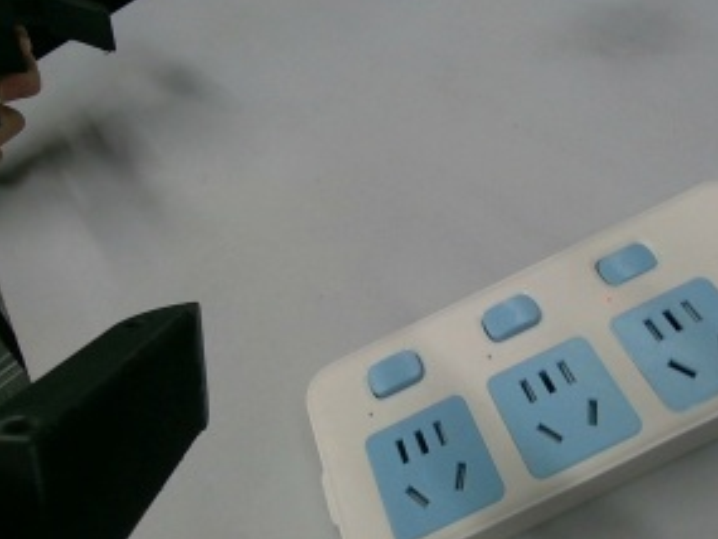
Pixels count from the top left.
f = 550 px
more distant: the surface at (593, 278) or the surface at (86, 180)	The surface at (86, 180).
camera depth of the surface at (575, 484)	14.2 cm.
distance from camera to the surface at (477, 79)	29.4 cm.
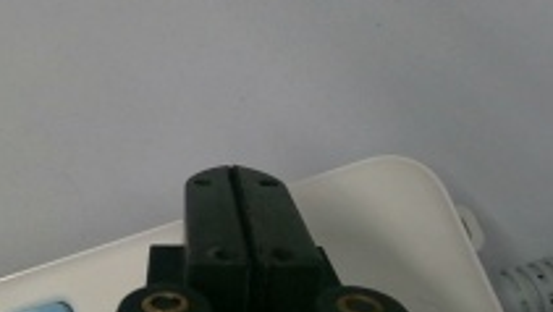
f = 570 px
more distant: the surface at (446, 3) or the surface at (271, 263)	The surface at (446, 3).
camera depth of the surface at (197, 69)	16.9 cm.
distance from camera to the surface at (297, 266)	7.3 cm.
